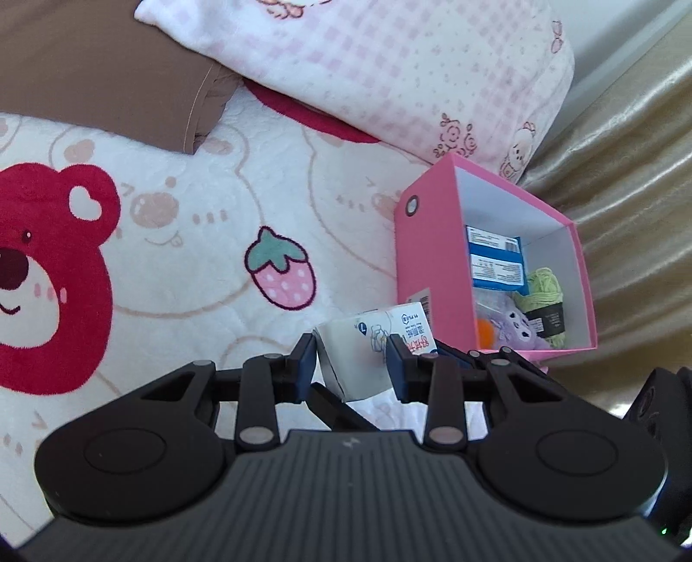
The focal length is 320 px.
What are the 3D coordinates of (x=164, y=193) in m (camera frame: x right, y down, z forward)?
(-0.175, -0.069, 0.265)

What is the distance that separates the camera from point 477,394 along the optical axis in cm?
9.2

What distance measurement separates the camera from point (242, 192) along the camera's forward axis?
30.4 centimetres

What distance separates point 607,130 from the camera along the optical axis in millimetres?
503

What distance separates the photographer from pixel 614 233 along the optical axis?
56.4cm

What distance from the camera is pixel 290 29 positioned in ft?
0.777

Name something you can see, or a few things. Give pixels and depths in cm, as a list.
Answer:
- open pink cardboard box (428, 259): 31.5 cm
- white fleece blanket (195, 267): 26.0 cm
- lilac plush toy (515, 324): 37.6 cm

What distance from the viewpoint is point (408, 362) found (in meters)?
0.110

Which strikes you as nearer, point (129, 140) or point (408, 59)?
point (129, 140)

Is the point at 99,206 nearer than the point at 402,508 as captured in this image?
No

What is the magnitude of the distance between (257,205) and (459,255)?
0.648 feet

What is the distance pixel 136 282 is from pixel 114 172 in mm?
116

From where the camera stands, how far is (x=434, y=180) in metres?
0.330

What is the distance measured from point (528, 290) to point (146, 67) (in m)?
0.516

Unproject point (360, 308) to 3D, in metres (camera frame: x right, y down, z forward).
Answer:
(0.012, 0.042, 0.325)

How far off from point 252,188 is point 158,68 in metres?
0.164

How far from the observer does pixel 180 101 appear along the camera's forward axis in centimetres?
26.0

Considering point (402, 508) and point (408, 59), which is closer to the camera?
point (402, 508)
